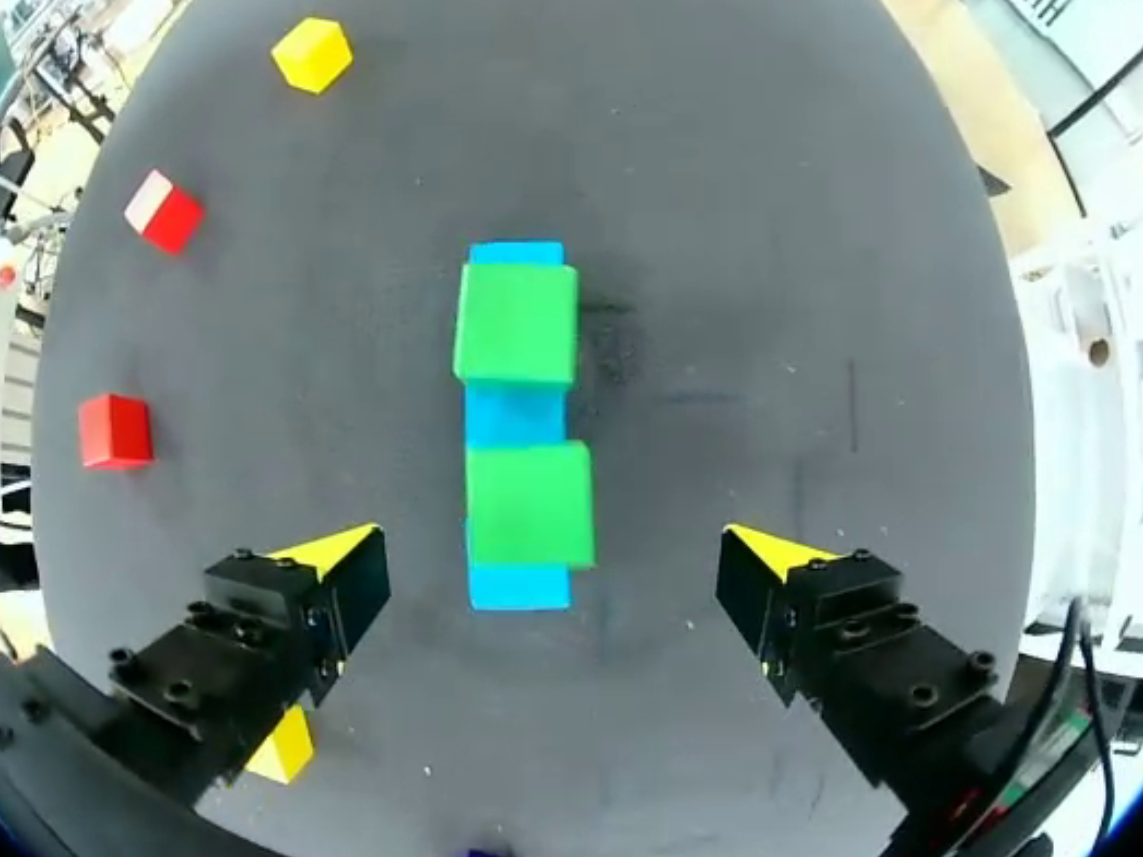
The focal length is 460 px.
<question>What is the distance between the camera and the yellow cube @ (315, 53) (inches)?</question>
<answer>6.9 inches</answer>
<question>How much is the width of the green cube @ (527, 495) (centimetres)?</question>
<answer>2.9 centimetres</answer>
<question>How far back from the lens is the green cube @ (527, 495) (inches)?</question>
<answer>4.2 inches</answer>
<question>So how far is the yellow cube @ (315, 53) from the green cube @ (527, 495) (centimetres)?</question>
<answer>24.5 centimetres</answer>
